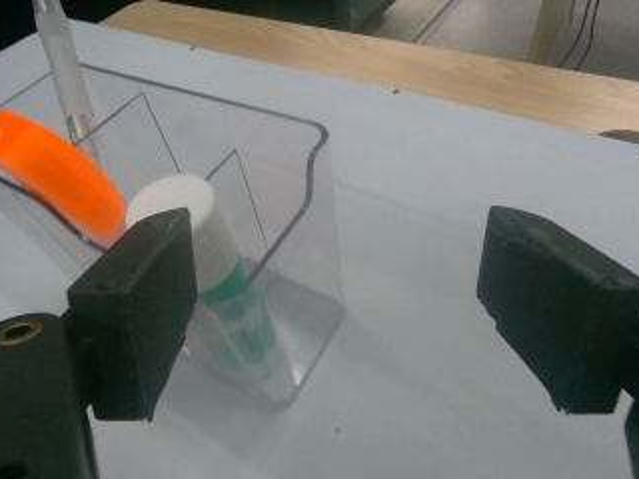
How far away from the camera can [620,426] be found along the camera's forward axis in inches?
6.45

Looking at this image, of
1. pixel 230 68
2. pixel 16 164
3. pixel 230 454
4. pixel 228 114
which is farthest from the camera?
pixel 230 68

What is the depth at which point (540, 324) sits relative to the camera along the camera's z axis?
8.4 centimetres

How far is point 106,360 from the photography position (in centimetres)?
6.8

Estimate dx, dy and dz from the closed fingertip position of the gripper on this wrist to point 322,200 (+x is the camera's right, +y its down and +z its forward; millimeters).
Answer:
(-5, -19, 25)

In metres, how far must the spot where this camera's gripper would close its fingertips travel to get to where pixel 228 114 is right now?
0.072

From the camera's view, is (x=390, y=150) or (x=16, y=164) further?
(x=390, y=150)

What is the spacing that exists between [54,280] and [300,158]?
17.4cm

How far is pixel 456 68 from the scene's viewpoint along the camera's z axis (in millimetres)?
360

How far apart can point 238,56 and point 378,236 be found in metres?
0.234

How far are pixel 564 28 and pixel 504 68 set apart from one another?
1.460m

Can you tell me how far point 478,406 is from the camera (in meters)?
0.173

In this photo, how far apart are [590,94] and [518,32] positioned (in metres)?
1.628

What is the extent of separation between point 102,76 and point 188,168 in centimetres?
4.9

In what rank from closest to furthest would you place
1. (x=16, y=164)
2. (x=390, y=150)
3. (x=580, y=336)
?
(x=580, y=336) < (x=16, y=164) < (x=390, y=150)

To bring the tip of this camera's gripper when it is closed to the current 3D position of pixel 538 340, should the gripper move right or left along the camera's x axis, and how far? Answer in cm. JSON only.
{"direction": "right", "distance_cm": 3.7}

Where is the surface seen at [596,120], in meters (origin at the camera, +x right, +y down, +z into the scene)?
(0.190, -0.082, 0.302)

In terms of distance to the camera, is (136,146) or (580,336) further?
(136,146)

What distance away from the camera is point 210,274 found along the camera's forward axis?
0.415 feet

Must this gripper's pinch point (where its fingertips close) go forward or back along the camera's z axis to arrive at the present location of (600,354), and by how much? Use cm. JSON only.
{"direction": "back", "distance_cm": 3.9}

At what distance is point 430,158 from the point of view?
0.874 ft

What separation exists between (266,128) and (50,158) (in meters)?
0.064

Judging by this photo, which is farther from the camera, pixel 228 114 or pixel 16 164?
pixel 228 114

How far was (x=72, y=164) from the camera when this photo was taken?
11.8 cm

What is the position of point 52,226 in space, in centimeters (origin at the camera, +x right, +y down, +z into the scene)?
(-8.7, -0.4, 13.8)

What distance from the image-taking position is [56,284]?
23.4cm

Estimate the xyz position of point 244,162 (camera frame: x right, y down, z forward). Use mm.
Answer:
(-28, -29, 163)
